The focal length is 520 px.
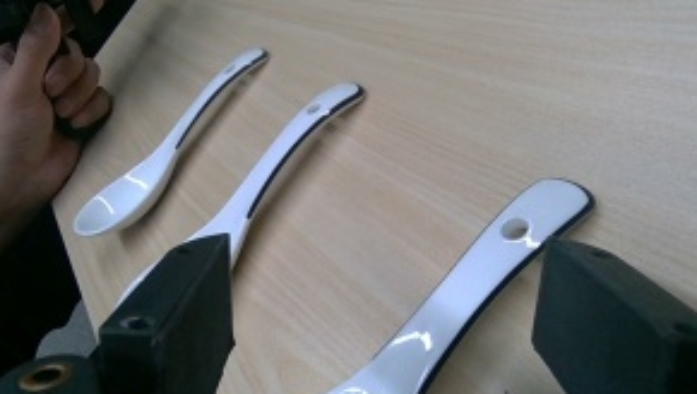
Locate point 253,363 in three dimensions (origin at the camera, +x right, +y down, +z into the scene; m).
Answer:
(-0.033, 0.058, 0.175)

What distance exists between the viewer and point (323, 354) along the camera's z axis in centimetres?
16.0

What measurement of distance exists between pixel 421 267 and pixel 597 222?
4.9 centimetres

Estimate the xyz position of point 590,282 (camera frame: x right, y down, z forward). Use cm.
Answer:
(3.8, 1.3, 8.2)

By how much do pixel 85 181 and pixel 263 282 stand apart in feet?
0.73

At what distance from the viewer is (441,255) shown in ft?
0.50

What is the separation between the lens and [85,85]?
1.208 ft

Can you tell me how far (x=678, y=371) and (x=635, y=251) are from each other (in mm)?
63

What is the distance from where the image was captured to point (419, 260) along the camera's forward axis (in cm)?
15.6

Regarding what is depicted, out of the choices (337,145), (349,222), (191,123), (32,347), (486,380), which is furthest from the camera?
(32,347)

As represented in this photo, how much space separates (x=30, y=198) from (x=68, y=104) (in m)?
0.07

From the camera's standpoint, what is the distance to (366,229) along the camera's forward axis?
17.5 centimetres

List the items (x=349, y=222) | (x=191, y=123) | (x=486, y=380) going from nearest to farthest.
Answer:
(x=486, y=380)
(x=349, y=222)
(x=191, y=123)

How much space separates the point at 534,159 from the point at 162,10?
14.82 inches

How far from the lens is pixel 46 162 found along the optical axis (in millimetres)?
362

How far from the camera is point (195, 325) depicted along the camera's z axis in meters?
0.08

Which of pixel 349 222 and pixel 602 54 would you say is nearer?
pixel 602 54

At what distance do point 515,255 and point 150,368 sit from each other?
91 millimetres

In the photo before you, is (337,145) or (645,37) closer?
(645,37)

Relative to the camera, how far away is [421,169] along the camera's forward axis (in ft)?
0.57

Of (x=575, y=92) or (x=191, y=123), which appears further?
(x=191, y=123)

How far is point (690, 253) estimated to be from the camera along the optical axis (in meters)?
0.11

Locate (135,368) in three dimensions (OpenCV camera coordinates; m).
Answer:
(-0.028, 0.022, 0.066)
